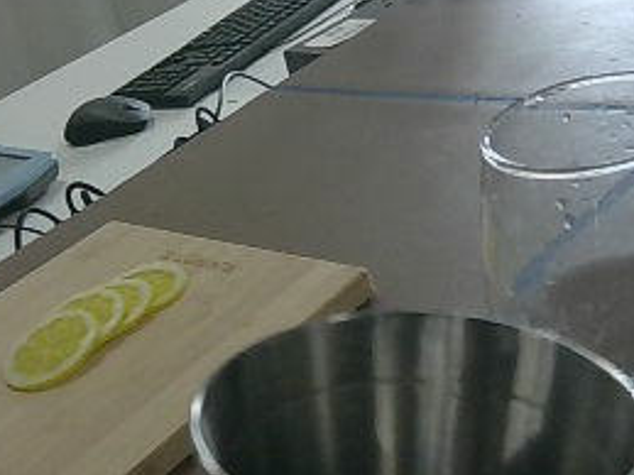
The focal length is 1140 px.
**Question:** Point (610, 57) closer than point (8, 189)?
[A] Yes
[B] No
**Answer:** A

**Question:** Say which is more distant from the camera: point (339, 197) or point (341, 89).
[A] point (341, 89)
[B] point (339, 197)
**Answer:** A

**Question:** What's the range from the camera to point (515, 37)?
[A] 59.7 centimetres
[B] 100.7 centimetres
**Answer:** B

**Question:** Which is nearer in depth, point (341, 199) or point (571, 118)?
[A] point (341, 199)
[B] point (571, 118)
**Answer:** B

